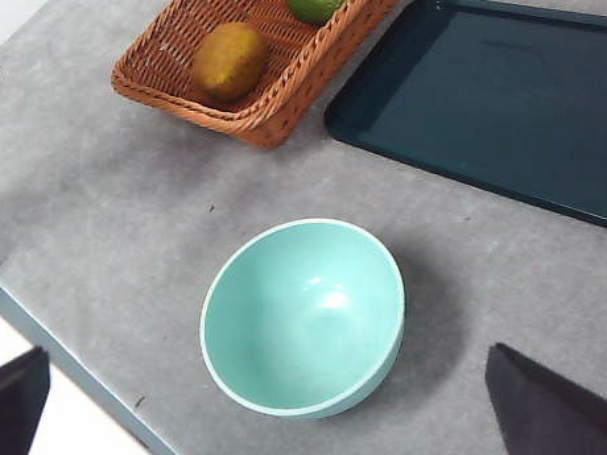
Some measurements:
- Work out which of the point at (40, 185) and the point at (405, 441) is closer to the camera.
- The point at (405, 441).
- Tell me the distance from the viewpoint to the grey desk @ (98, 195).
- Around 20.9 inches.
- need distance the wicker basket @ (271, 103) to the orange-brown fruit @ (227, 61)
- Around 3.3 inches.
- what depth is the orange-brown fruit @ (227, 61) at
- Around 18.9 inches.
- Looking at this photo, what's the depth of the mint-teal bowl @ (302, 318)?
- Around 15.3 inches.
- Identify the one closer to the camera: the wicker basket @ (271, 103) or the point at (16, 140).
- The wicker basket @ (271, 103).
